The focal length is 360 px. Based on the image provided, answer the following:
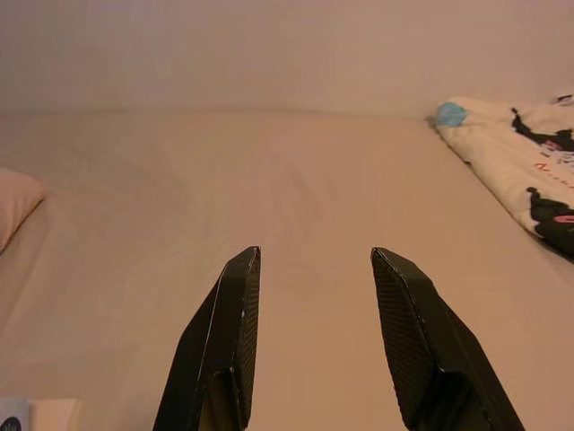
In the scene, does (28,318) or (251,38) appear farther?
(251,38)

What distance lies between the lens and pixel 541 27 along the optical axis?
874mm

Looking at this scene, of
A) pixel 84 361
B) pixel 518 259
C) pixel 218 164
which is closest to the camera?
pixel 84 361

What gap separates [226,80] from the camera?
885mm

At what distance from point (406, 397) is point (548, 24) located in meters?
1.102

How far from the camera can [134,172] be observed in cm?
72.9

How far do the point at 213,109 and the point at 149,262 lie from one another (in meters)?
0.513

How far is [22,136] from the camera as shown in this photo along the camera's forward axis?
2.662 feet

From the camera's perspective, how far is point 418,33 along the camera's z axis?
33.67 inches

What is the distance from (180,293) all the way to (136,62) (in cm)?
61.5

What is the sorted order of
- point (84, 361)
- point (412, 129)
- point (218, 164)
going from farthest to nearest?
point (412, 129) > point (218, 164) > point (84, 361)

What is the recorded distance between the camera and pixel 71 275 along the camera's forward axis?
0.514 metres

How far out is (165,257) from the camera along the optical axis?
0.538 meters

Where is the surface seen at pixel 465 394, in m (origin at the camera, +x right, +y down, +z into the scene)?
(0.032, 0.033, 0.066)

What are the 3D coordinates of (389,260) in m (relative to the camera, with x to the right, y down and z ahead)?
(0.027, 0.014, 0.099)

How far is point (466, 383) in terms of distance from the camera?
65 mm

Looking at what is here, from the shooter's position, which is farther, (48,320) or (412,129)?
(412,129)

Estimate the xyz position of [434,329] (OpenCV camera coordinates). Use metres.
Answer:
(0.030, 0.024, 0.074)

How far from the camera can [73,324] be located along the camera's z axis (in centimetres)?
45.3

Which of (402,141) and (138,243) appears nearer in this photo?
(138,243)

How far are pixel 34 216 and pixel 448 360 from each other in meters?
0.714

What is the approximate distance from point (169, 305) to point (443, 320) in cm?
45.3

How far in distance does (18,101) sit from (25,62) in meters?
0.103
